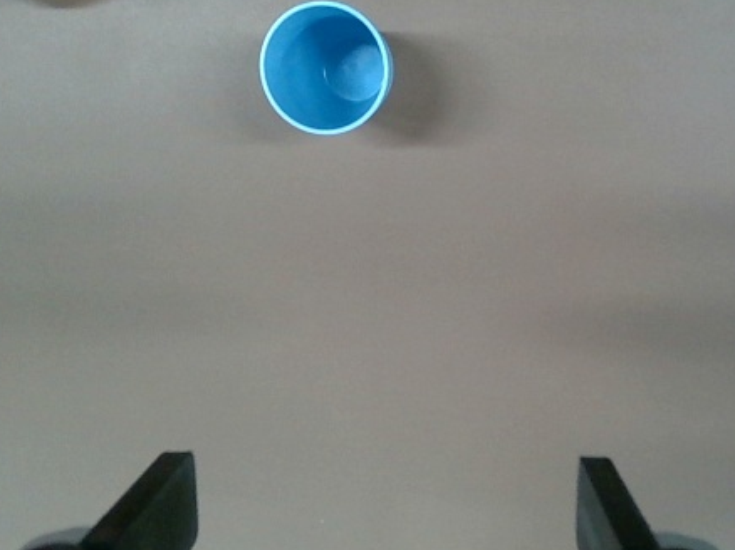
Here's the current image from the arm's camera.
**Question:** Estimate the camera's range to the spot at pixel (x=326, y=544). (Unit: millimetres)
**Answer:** 627 millimetres

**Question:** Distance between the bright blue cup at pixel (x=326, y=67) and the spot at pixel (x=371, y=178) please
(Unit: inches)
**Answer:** 3.6 inches

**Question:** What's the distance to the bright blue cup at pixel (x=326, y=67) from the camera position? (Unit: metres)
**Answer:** 0.482 metres

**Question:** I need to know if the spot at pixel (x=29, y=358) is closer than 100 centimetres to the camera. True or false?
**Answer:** true

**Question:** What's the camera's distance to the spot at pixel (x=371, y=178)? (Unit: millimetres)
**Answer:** 511 millimetres

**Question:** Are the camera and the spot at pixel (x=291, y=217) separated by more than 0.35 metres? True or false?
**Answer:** true

